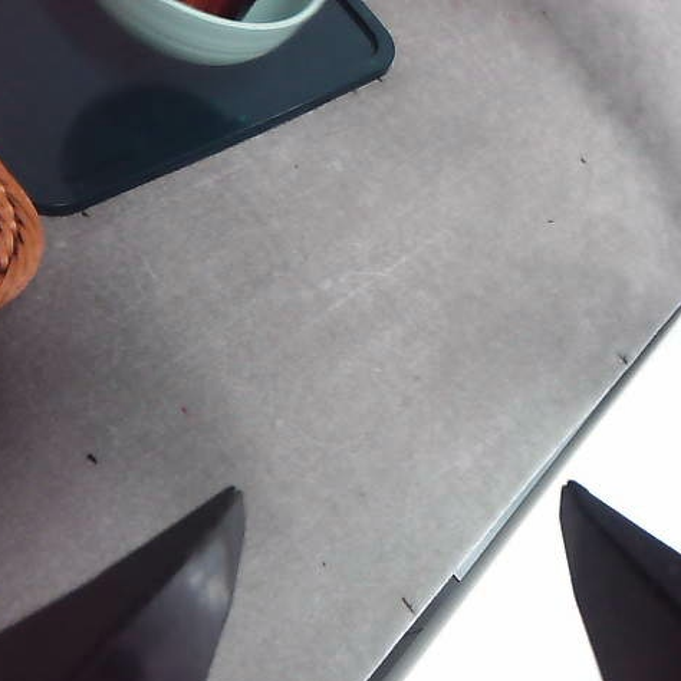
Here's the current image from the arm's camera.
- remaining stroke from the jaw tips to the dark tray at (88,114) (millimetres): 253
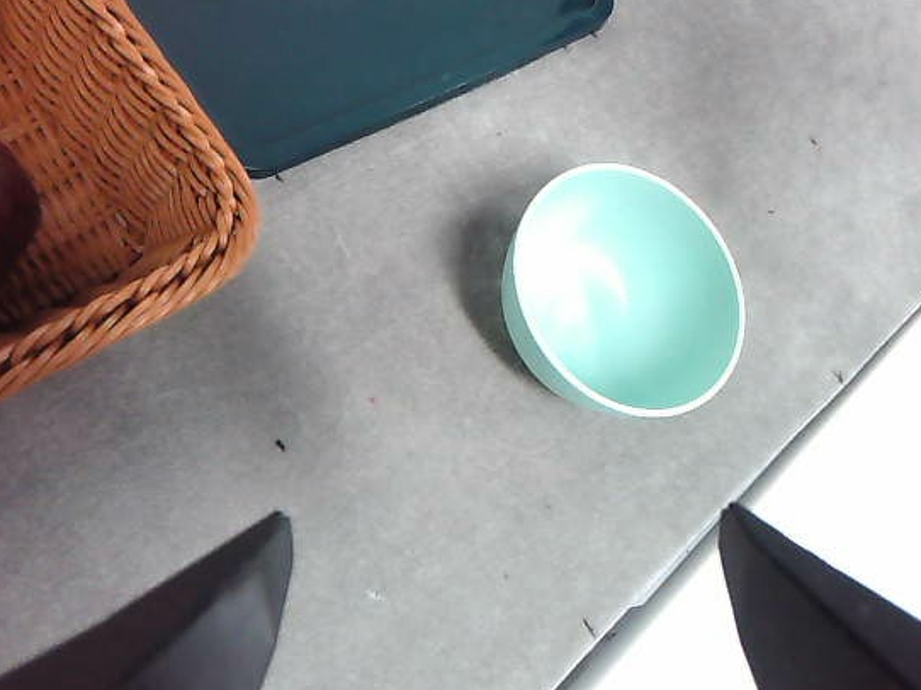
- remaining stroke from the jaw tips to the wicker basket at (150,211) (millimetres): 193
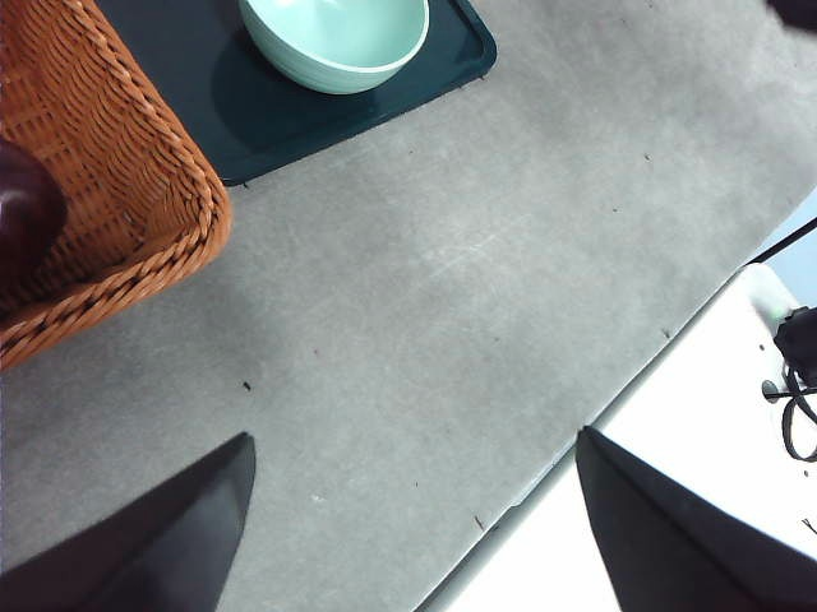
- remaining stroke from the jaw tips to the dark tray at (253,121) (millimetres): 275
